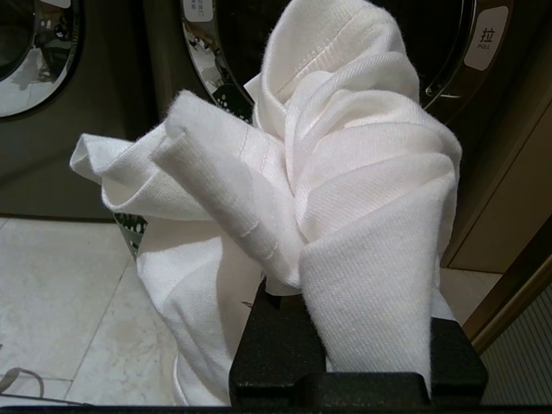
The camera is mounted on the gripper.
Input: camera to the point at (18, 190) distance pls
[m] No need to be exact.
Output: 0.91 m
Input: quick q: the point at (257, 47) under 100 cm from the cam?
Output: yes
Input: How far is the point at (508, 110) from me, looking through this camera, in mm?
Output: 712 mm
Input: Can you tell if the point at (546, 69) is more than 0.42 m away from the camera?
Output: yes
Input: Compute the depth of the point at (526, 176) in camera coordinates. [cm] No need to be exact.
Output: 74 cm
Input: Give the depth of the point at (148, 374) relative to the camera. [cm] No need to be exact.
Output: 72 cm
